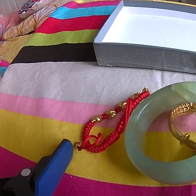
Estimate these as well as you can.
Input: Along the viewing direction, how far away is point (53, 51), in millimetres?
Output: 221
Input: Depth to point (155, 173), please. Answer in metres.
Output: 0.07
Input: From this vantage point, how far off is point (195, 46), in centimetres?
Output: 17
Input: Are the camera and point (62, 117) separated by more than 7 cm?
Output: yes
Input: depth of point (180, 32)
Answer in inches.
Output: 8
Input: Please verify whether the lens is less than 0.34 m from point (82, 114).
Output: yes
